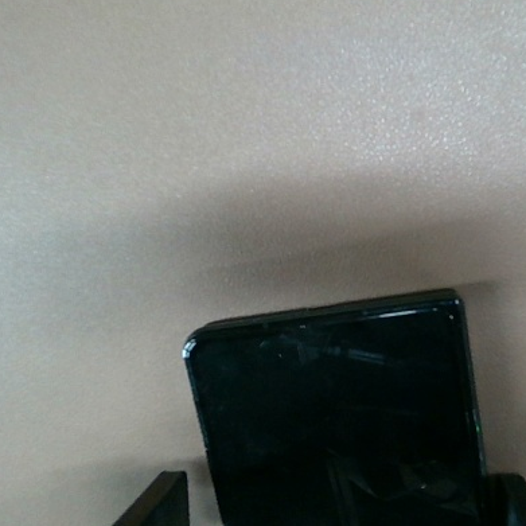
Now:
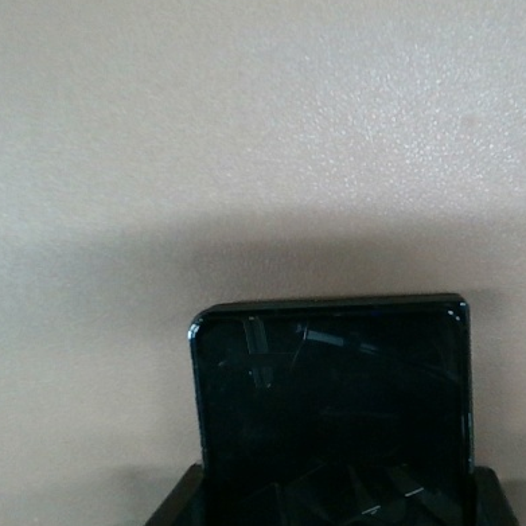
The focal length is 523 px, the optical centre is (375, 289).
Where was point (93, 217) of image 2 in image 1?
[52, 250]
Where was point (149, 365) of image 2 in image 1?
[124, 391]
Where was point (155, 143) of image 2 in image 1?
[102, 170]
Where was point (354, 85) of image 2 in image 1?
[294, 90]
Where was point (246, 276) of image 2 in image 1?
[208, 296]
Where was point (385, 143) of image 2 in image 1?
[332, 147]
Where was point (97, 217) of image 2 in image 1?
[56, 249]
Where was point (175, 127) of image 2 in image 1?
[119, 152]
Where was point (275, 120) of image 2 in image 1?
[217, 135]
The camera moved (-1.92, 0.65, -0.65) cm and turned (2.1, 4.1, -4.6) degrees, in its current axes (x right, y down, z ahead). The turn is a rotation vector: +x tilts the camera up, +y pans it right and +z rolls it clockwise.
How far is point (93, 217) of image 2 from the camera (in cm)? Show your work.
In image 1: (52, 250)
Lens distortion: small
Without the rotation = (52, 250) rotated by (-2.1, -4.1, 4.6) degrees = (3, 239)
Parallax in x = 3 − 93 = -90 px
Pixels from centre = 3 − 375 = -372 px
Depth = (focal length × move right − pixels from centre × move ahead) ÷ parallax = (523 × (-1.92) − (-372) × (-0.65)) ÷ (-90) = (-1004.16 − 241.8) ÷ (-90) = -1245.96 ÷ (-90) = 13.8 cm
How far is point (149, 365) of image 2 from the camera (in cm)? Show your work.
In image 1: (124, 391)
Lens distortion: small
Without the rotation = (124, 391) rotated by (-2.1, -4.1, 4.6) degrees = (66, 392)
Parallax in x = 66 − 149 = -83 px
Pixels from centre = 66 − 375 = -309 px
Depth = (focal length × move right − pixels from centre × move ahead) ÷ parallax = (523 × (-1.92) − (-309) × (-0.65)) ÷ (-83) = (-1004.16 − 200.85) ÷ (-83) = -1205.01 ÷ (-83) = 14.5 cm
